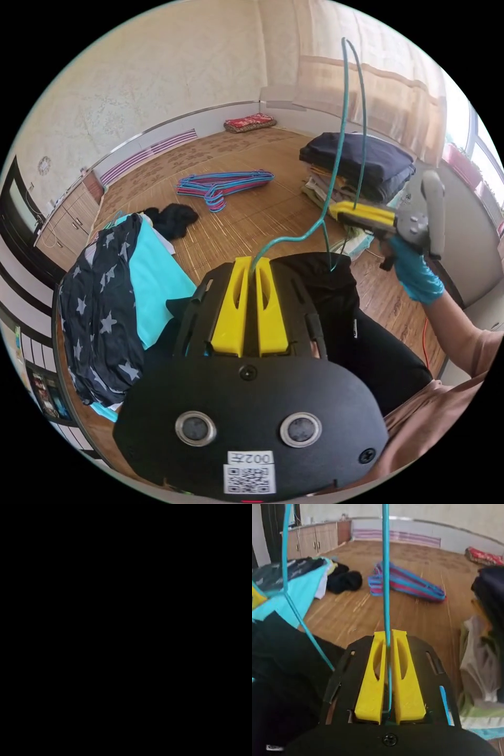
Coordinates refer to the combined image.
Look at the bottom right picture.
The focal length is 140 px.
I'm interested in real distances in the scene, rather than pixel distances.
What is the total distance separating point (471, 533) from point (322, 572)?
224.8 cm

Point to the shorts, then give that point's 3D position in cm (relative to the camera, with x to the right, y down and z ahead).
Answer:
(276,650), at (-30.7, 5.9, 34.6)

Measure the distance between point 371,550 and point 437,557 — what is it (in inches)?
30.68

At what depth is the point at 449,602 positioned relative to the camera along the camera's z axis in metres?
0.647

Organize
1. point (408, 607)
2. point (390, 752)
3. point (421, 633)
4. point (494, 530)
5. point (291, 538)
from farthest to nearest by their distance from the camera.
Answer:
point (291, 538)
point (494, 530)
point (408, 607)
point (421, 633)
point (390, 752)

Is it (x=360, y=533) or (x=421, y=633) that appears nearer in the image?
(x=421, y=633)

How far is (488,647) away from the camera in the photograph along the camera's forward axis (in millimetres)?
243

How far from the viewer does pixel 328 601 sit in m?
0.621

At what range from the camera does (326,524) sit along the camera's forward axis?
5.473 feet

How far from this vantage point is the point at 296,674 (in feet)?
1.039

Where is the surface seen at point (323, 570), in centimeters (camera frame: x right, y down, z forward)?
(-29.6, -31.9, 67.5)

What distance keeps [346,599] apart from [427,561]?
0.998 meters

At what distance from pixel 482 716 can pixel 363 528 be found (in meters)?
2.677

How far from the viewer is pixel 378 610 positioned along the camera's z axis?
56.9 centimetres

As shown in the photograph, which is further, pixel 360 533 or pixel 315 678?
pixel 360 533

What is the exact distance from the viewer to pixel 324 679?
1.070 ft

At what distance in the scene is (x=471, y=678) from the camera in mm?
290

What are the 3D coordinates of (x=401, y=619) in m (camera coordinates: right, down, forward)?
(0.094, -0.044, 0.536)

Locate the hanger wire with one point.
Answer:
(383, 518)
